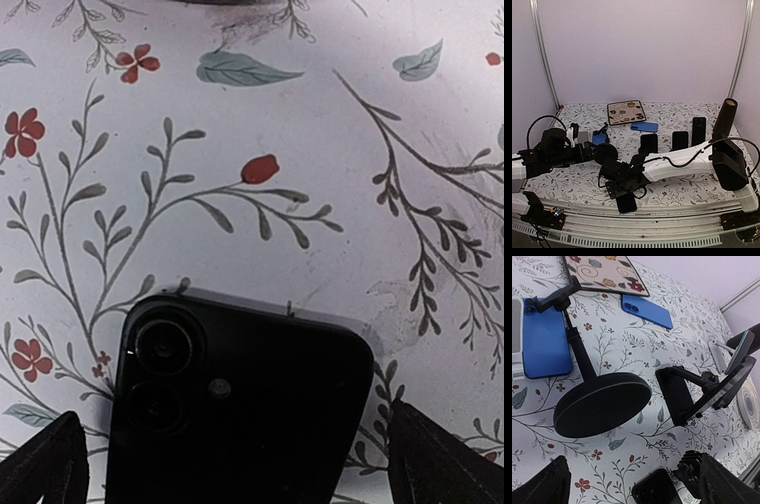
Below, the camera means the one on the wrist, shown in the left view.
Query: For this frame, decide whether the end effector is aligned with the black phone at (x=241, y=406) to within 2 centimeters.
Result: Yes.
